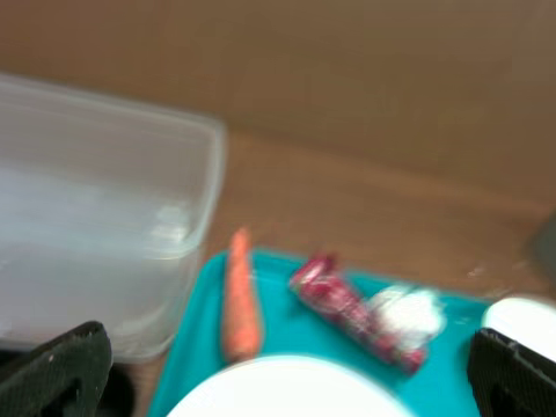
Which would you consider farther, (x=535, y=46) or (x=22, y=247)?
(x=535, y=46)

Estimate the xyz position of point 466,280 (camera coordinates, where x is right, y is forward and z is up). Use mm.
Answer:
(219, 428, -84)

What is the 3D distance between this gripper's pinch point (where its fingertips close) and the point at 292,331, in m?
0.224

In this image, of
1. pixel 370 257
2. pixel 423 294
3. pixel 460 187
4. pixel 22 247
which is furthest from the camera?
pixel 460 187

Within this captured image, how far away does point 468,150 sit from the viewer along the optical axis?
2.071 feet

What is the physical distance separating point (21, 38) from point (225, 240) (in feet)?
1.492

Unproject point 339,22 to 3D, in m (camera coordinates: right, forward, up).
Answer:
(0.088, 0.527, 0.262)

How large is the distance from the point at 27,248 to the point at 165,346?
152mm

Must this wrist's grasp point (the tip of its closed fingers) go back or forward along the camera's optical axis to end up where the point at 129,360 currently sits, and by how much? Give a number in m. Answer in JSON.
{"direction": "forward", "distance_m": 0.161}

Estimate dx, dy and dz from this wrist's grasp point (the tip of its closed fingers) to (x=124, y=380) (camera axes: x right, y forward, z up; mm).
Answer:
(-99, 145, -75)

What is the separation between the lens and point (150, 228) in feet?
1.211

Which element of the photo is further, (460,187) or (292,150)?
(460,187)

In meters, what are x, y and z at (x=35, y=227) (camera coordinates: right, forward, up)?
(-0.213, 0.336, -0.017)

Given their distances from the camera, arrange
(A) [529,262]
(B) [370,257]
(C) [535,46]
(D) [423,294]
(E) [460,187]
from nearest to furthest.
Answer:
(D) [423,294], (B) [370,257], (A) [529,262], (C) [535,46], (E) [460,187]

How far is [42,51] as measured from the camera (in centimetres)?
56.3

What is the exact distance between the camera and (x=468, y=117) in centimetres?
60.0

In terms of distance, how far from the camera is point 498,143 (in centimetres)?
62.4

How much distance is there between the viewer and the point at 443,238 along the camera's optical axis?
1.616 feet

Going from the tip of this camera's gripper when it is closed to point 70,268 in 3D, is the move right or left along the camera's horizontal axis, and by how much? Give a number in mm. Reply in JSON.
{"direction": "left", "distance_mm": 171}

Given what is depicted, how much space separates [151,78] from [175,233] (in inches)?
12.54

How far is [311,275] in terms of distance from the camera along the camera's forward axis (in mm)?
328

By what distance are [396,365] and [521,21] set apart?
51.5 cm

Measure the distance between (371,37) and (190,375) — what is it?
495 mm

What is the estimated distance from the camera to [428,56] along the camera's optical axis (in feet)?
1.799

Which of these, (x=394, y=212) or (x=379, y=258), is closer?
(x=379, y=258)

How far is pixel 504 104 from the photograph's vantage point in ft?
1.924

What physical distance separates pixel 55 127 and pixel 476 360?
0.381 m
